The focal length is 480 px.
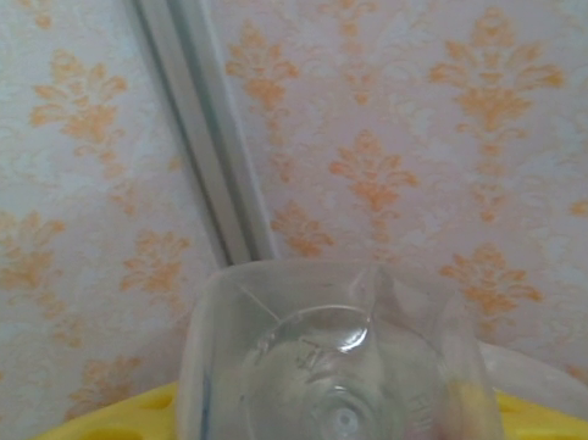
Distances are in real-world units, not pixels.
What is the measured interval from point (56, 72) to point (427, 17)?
20.6 cm

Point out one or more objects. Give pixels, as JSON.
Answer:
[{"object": "clear crushed plastic bottle", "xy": [334, 390]}]

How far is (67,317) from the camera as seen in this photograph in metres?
0.317

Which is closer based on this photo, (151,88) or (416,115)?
(416,115)

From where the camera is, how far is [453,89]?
0.726 feet

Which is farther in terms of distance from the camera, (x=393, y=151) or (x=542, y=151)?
(x=393, y=151)

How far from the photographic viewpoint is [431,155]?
9.84 inches

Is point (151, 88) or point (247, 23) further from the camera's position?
point (151, 88)

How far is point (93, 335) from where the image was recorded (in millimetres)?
333

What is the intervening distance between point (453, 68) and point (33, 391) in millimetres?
312

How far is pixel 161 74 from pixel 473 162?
201mm

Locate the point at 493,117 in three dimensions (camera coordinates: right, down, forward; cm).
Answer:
(9.3, -4.8, 21.6)

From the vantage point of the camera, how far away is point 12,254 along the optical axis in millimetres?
285

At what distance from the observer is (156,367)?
378 mm

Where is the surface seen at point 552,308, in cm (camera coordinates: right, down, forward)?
(14.2, 4.9, 24.9)

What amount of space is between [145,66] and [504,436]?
0.308m

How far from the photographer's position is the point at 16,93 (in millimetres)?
268

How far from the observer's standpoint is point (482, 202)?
0.244 metres
